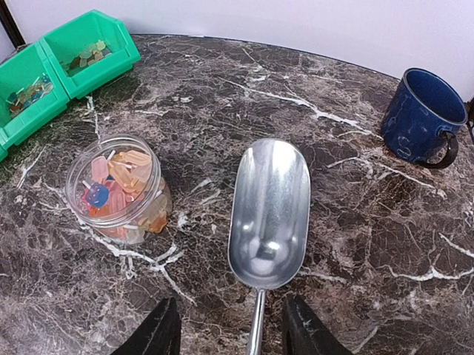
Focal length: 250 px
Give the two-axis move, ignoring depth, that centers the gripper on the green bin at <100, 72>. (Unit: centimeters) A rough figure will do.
Left by 19 centimeters / up by 9 centimeters.

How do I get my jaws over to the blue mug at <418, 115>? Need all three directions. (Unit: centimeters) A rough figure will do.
Right by 19 centimeters / up by 6 centimeters / forward by 15 centimeters.

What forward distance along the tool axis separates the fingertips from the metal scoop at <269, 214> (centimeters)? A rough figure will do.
9 centimeters.

